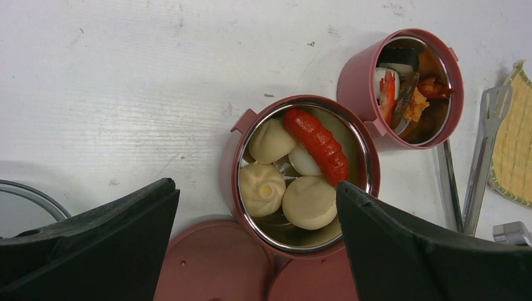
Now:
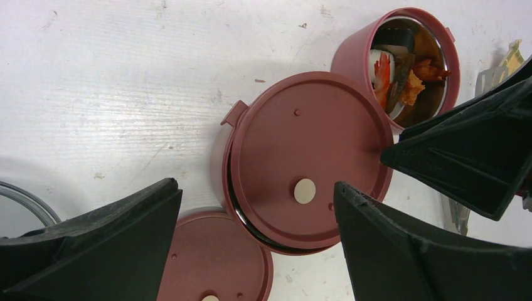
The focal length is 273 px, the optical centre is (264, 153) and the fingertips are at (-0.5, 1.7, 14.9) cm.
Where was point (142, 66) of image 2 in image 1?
[159, 80]
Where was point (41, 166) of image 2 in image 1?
[60, 172]
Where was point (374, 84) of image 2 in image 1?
[379, 100]
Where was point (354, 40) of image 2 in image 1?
[360, 58]
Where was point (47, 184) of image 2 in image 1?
[65, 190]
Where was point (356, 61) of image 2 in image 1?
[361, 78]
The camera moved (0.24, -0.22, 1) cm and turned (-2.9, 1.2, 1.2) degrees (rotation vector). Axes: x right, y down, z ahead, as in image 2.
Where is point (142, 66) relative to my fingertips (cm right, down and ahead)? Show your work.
Same point in image 1: (159, 80)
Lens distortion: small
With the camera's turn undone = (159, 80) rotated by (2.9, -1.2, -1.2) degrees = (149, 67)
Shift in x = 149 - 142 = 7 px, too small to triangulate
Depth by eye ≈ 27.1 cm
Right of the camera ≈ -12.2 cm
Down from the camera ≈ -8.8 cm
From the fingertips = (right, down, depth) - fingertips = (-12.2, -8.8, 27.1) - (-0.5, 1.7, 14.9) = (-11.7, -10.5, 12.2) cm
Is that point where the fingertips would close? no
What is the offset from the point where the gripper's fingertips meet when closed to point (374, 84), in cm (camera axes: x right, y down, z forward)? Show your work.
Same point in image 1: (379, 100)
Lens distortion: small
With the camera's turn undone = (379, 100) rotated by (2.9, -1.2, -1.2) degrees = (372, 84)
Shift in x = 372 - 374 = -2 px, too small to triangulate
Depth by eye ≈ 32.6 cm
Right of the camera ≈ 13.3 cm
Down from the camera ≈ -8.4 cm
From the fingertips = (right, down, depth) - fingertips = (13.3, -8.4, 32.6) - (-0.5, 1.7, 14.9) = (13.8, -10.1, 17.7) cm
Is that point where the fingertips would close? no
